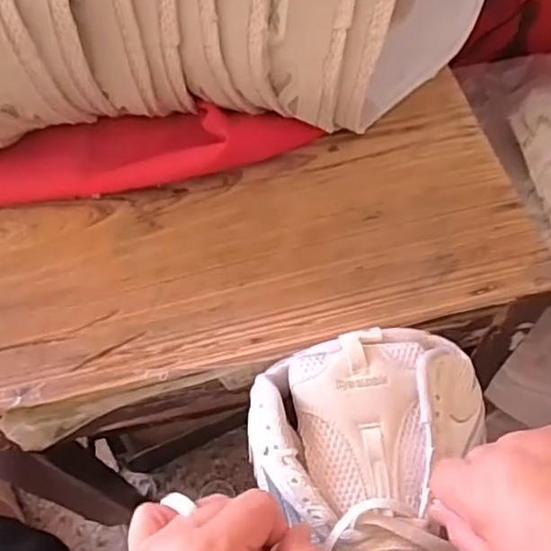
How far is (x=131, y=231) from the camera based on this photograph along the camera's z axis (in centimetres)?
43.7

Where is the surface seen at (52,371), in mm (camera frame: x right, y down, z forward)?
(-141, 63, 385)

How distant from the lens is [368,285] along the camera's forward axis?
40.7cm

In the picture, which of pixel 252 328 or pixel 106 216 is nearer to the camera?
pixel 252 328

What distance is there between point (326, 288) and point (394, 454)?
0.412ft

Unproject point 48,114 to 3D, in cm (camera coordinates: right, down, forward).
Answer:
(-14.8, -10.1, 42.7)

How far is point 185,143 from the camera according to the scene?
438mm

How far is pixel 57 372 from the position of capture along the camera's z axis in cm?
38.4

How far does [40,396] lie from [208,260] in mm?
140

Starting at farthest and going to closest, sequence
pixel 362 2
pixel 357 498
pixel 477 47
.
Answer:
1. pixel 477 47
2. pixel 362 2
3. pixel 357 498

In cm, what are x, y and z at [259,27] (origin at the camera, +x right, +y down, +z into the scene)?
(-0.8, -13.7, 37.4)

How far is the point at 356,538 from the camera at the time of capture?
31.7cm

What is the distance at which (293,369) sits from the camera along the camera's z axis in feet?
1.157

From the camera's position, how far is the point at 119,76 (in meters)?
0.411

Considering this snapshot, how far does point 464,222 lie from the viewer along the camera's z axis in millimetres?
432

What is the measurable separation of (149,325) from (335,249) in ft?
0.446

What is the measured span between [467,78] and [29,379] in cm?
51.6

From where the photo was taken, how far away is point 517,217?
43.6 cm

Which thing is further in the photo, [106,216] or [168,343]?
[106,216]

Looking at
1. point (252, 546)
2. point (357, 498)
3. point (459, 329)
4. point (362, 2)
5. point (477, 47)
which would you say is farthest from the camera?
point (477, 47)

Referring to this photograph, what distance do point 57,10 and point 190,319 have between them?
0.187 metres

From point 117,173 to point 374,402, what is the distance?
23.4cm

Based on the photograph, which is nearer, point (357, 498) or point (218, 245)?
point (357, 498)
